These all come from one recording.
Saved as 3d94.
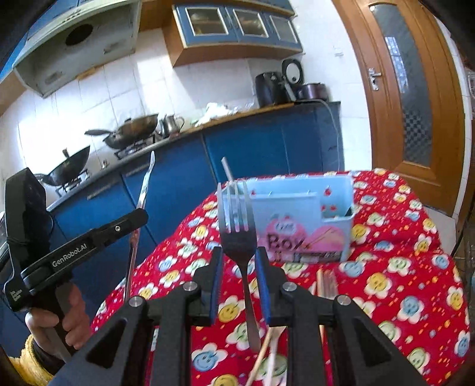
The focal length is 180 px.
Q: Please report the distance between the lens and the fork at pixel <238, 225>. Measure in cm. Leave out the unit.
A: 12.3
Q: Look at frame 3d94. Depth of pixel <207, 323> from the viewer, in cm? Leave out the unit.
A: 6.2
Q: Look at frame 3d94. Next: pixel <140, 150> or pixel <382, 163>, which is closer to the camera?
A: pixel <140, 150>
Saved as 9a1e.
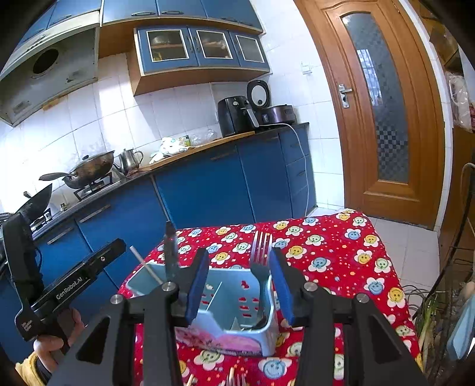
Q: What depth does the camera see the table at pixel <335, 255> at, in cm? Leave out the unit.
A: 29.5
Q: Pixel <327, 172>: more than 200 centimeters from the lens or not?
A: nope
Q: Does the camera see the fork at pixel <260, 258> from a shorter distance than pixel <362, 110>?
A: yep
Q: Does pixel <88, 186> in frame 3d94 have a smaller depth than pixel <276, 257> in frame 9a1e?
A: nope
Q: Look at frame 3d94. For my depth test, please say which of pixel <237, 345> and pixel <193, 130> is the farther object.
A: pixel <193, 130>
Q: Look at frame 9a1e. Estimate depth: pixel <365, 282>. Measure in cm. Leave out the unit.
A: 21.6
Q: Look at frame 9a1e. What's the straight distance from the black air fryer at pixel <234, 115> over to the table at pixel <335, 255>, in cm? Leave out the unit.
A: 108.9
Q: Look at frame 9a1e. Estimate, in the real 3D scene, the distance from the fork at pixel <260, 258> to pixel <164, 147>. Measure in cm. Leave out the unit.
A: 79.4
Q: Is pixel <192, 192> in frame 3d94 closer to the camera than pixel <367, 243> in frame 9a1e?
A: nope
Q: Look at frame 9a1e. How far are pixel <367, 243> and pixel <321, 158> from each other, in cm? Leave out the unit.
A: 125.5
